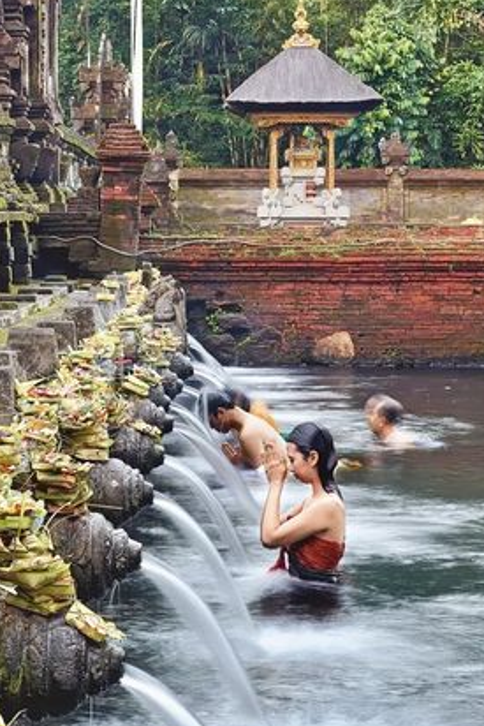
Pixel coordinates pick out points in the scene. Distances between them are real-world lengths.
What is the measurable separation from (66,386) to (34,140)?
63.9 ft

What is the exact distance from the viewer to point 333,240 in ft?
86.0

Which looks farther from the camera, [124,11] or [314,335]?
[124,11]

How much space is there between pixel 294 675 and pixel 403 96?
29636mm

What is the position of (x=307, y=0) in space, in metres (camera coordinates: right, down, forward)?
(1.50, -8.33, 45.72)

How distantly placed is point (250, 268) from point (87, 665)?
65.6ft

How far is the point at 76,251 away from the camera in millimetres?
23532

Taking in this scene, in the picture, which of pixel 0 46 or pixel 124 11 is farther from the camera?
pixel 124 11

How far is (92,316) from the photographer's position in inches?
510

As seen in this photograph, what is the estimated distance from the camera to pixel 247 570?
11528mm

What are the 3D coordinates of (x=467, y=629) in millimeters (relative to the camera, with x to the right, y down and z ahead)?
(1127, 1333, 9780)

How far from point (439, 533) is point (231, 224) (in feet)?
61.0

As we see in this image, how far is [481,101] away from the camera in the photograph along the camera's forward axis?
3848 cm

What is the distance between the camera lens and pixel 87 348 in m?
10.8

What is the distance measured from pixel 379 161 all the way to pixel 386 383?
16.1m

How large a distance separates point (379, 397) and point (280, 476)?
7.16 meters

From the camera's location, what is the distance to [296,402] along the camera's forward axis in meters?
20.7

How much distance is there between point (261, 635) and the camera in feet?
31.7

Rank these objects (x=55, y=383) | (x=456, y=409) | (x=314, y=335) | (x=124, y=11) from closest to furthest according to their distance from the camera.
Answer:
(x=55, y=383), (x=456, y=409), (x=314, y=335), (x=124, y=11)

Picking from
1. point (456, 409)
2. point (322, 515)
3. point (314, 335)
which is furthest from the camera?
point (314, 335)

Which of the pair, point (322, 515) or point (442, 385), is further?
point (442, 385)

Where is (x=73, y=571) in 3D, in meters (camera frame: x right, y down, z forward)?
(-0.63, 0.78, 7.30)

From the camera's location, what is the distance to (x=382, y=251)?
25.4 m
